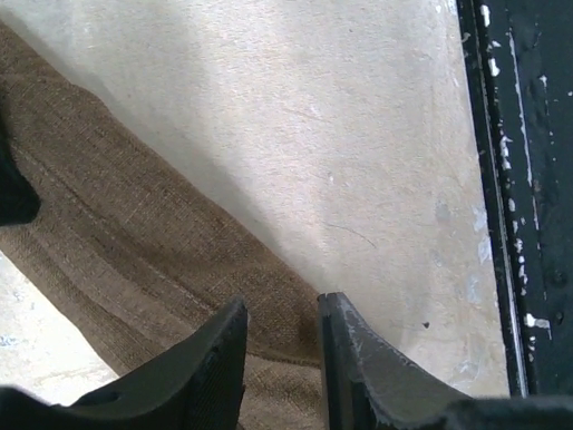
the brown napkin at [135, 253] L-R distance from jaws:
0.067 meters left
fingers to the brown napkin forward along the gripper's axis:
0.043 meters
